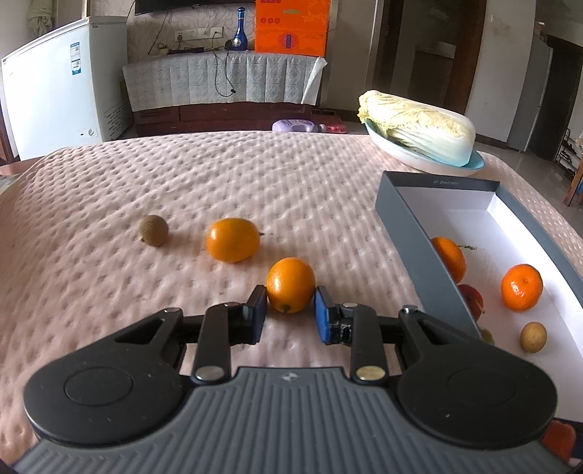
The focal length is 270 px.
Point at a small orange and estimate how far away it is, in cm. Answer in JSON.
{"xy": [290, 284], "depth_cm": 14.5}
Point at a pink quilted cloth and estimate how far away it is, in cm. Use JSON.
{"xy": [255, 175], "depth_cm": 29.5}
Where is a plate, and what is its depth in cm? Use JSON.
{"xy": [408, 155], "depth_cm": 31.5}
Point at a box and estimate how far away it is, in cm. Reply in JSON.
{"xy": [408, 215], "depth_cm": 19.3}
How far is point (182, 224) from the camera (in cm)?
22.6
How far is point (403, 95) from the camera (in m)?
3.01
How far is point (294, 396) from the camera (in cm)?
5.2
